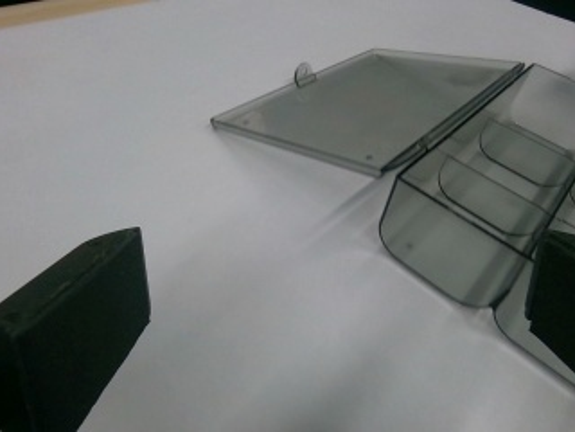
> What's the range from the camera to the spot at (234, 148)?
23.8 centimetres
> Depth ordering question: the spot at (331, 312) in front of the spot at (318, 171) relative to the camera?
yes
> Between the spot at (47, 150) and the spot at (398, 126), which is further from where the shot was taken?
the spot at (398, 126)
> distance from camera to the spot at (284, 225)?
20.0 centimetres
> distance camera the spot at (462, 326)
17.0 centimetres
